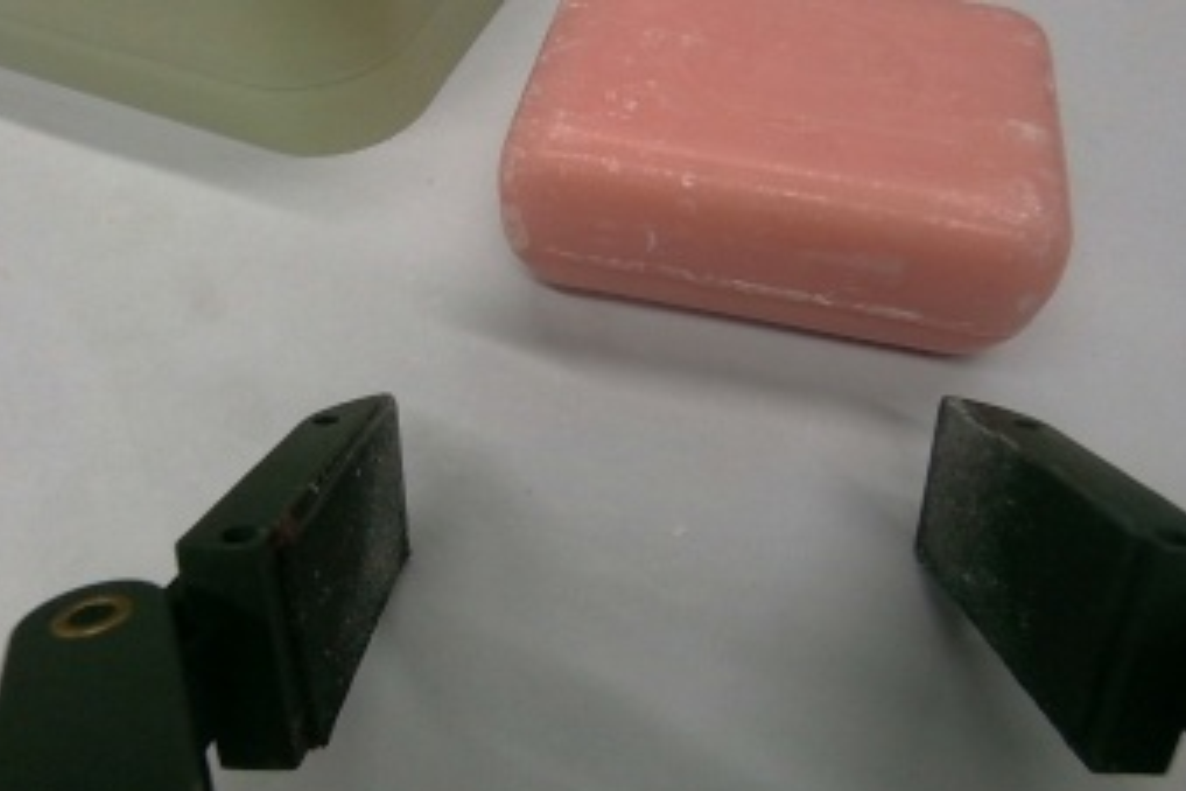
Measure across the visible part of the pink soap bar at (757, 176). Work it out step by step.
Physical span ≈ 7.3 cm
Edge pixels: (502, 176), (1065, 176)
Span in the image = 1065 - 502 = 563 px
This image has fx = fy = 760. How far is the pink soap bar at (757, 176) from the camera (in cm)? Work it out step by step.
Depth = focal length × physical span / span in the image = 760 × 7.3 / 563 = 9.9 cm
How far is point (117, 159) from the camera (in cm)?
13.9
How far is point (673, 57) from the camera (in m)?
0.105
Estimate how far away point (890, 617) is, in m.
0.101
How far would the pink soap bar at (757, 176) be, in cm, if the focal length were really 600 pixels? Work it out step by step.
Depth = focal length × physical span / span in the image = 600 × 7.3 / 563 = 7.8 cm
